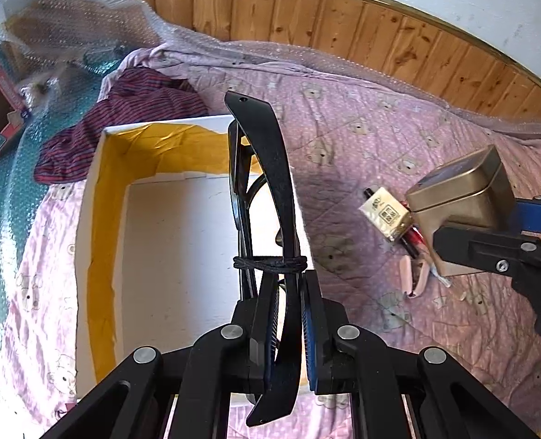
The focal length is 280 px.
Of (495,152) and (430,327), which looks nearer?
(495,152)

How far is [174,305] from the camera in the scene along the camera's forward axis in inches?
13.03

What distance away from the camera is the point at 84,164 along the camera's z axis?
0.399 m

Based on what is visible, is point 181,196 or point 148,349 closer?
point 148,349

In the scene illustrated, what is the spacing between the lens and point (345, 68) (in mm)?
582

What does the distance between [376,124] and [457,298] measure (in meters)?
0.382

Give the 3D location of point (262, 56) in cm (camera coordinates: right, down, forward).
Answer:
(-2.2, -36.2, 55.5)

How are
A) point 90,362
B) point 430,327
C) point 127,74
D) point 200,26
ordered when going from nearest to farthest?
point 90,362, point 430,327, point 127,74, point 200,26

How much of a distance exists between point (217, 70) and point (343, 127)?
31.7 cm

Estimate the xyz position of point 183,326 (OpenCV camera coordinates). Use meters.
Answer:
(-0.107, 0.132, 0.319)

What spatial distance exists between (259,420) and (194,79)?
2.012ft

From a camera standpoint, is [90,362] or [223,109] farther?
[223,109]

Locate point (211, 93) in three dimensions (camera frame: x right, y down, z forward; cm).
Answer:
(-12.5, -25.9, 53.6)

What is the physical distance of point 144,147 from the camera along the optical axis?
0.345 m

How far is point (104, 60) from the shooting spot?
51.9cm

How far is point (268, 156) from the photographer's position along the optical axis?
0.108m

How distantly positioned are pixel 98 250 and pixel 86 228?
0.035 metres

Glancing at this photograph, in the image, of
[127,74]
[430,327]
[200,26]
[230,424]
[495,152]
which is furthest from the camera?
[200,26]

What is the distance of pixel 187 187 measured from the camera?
0.416m

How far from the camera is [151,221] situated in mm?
382

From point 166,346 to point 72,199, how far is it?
282 millimetres

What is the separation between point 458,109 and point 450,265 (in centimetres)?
73.3

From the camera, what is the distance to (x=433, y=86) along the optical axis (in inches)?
22.84
